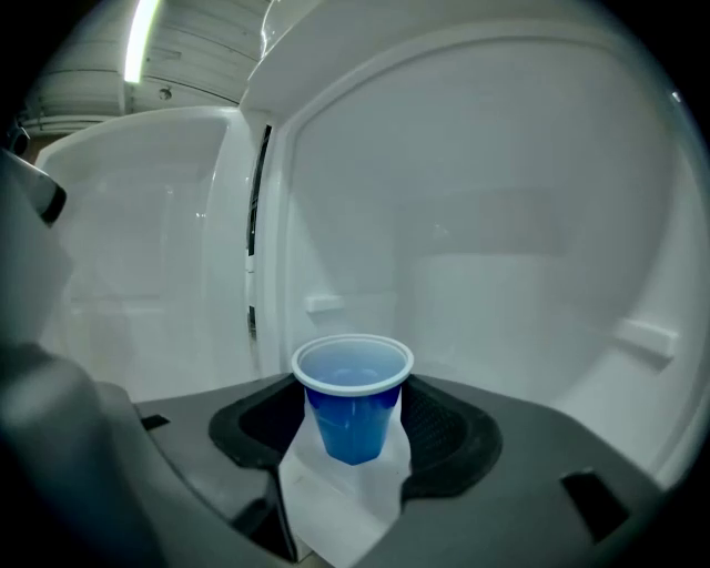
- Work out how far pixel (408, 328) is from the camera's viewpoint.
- Approximately 22 centimetres.
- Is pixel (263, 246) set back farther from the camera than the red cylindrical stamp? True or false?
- Not in frame.
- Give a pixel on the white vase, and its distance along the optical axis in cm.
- White vase not found.
